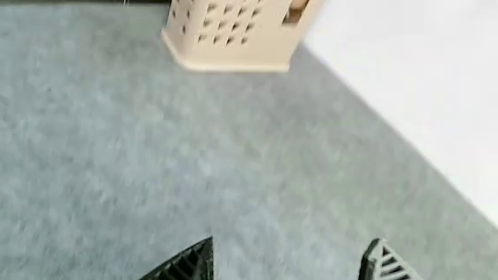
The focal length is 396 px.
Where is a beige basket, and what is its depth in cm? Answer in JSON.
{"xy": [231, 23], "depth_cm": 37.5}
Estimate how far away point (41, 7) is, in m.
0.376
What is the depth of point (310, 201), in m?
0.334
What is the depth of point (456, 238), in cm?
37.5
